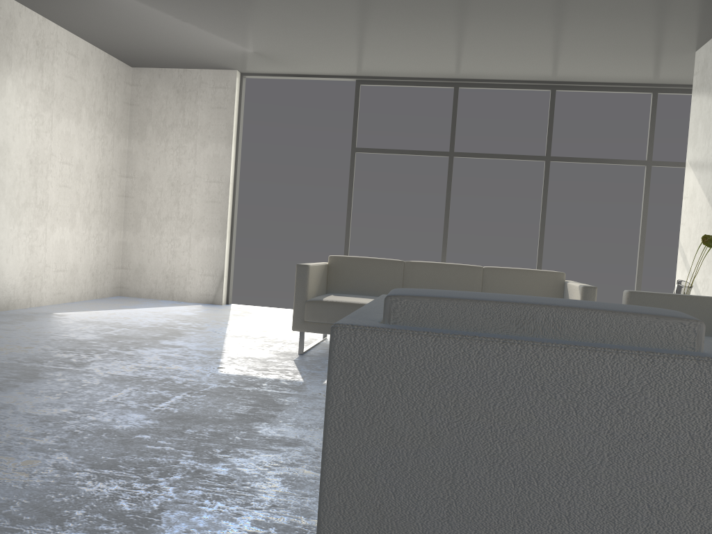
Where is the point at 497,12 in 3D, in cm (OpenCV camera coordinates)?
(103, -185, 449)

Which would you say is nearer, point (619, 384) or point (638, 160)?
point (619, 384)

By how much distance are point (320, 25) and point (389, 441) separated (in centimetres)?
452

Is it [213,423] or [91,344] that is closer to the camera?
[213,423]

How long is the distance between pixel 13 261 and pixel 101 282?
1329 mm

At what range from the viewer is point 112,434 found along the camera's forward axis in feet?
7.25

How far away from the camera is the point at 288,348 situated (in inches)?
167

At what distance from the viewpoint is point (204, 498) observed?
5.69ft

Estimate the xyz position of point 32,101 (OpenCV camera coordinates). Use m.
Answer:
(-2.73, -1.39, 5.21)

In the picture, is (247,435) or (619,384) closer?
(619,384)

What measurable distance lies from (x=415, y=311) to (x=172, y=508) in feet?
3.16

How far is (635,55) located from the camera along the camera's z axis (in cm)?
521

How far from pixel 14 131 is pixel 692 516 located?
17.8 ft

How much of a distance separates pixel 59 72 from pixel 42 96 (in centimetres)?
34

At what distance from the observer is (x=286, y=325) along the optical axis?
5.41m

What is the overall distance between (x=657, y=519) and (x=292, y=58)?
562 cm

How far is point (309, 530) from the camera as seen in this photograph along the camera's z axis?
1.59m

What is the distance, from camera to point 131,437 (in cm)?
220

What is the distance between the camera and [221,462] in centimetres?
201

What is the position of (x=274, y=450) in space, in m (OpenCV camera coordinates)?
(-0.29, 0.64, 2.16)

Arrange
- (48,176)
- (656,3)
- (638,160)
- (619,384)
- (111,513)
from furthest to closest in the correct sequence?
(638,160), (48,176), (656,3), (111,513), (619,384)

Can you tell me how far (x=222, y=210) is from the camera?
6578mm

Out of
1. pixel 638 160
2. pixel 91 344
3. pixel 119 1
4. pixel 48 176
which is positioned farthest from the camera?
pixel 638 160
